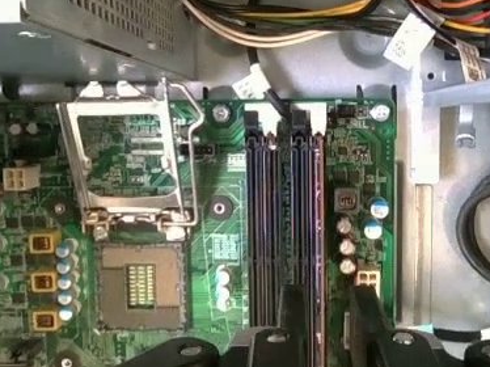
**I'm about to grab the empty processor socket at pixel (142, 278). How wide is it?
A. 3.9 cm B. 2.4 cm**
A.

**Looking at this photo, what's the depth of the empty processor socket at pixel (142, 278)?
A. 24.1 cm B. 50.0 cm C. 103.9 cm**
A.

